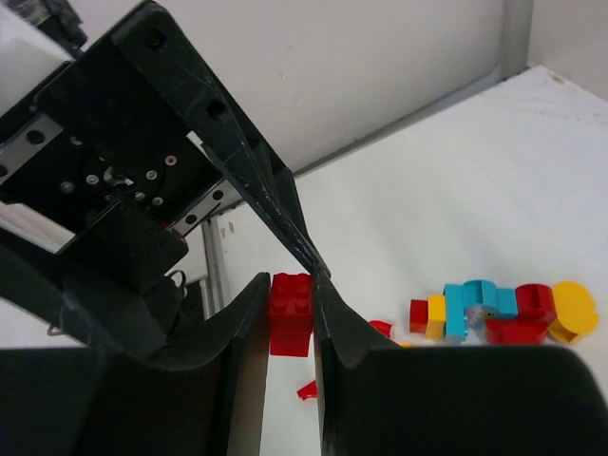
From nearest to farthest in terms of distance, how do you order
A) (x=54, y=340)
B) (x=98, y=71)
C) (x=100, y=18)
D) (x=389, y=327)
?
(x=98, y=71)
(x=389, y=327)
(x=100, y=18)
(x=54, y=340)

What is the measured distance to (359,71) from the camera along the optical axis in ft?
2.37

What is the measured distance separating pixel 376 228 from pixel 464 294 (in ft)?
0.66

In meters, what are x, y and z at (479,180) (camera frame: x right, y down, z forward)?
(0.277, -0.081, 0.596)

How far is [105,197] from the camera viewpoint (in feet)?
0.60

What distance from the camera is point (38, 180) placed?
0.16 m

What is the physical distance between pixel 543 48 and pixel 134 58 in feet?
2.58

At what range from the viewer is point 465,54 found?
775 mm

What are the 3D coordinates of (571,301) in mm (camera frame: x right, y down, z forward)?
(292, 78, 408)

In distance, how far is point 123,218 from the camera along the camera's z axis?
17.9cm

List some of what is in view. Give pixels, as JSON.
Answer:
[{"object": "red brick", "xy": [291, 317]}]

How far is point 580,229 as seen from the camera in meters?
0.49

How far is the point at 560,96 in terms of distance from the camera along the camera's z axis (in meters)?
0.64

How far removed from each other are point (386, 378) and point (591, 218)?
1.958 ft

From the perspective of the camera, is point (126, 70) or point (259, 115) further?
point (259, 115)

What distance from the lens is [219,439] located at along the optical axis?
46 mm

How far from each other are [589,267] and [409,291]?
220 millimetres

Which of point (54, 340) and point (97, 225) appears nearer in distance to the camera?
point (97, 225)
